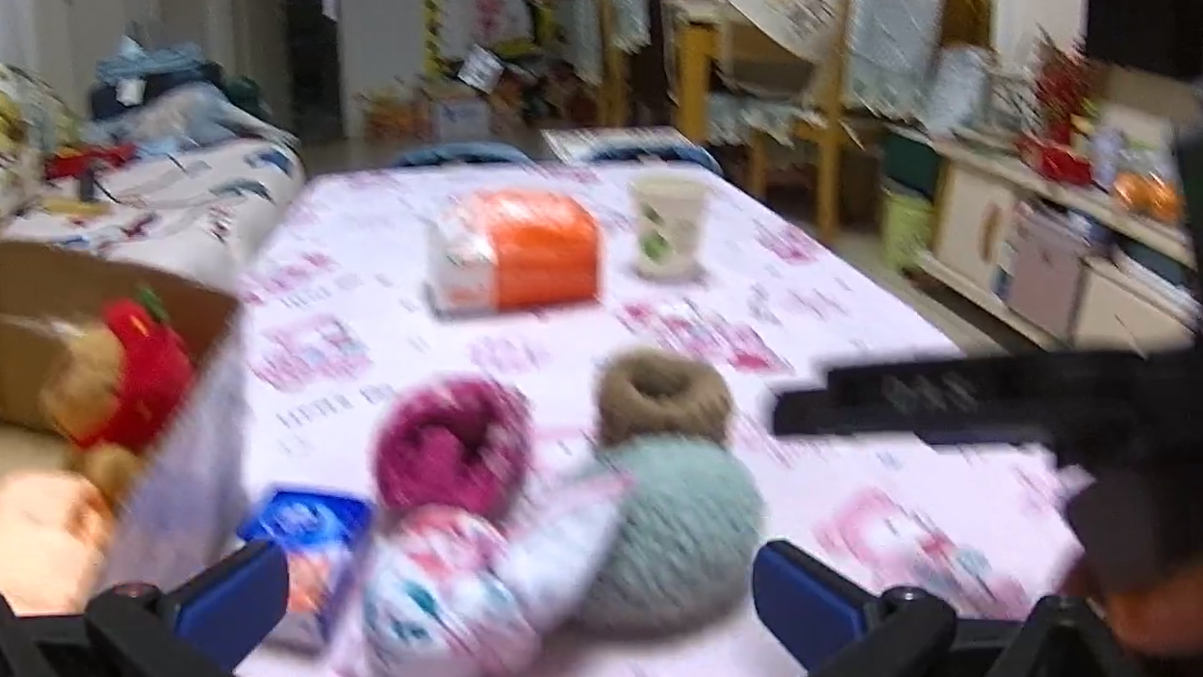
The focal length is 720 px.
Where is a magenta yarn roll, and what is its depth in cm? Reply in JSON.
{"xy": [452, 445], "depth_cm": 30.0}
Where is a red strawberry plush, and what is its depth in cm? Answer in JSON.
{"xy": [135, 368], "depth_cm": 23.4}
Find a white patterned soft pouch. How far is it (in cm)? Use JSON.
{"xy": [452, 609], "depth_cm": 21.7}
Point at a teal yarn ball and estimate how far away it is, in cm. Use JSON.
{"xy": [674, 532], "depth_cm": 24.4}
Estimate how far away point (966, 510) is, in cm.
30.1
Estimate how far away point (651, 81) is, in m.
2.266
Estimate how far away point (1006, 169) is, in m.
1.288
